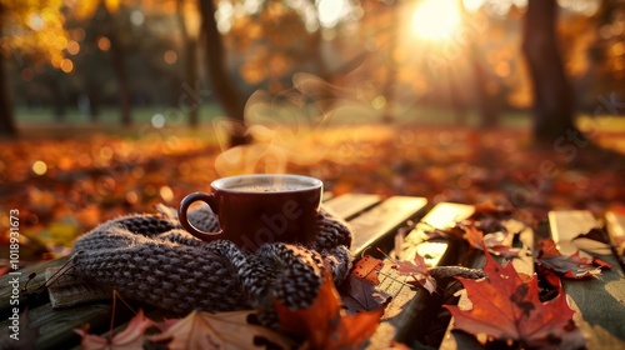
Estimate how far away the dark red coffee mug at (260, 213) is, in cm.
36.8
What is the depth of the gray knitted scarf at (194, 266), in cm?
33.8
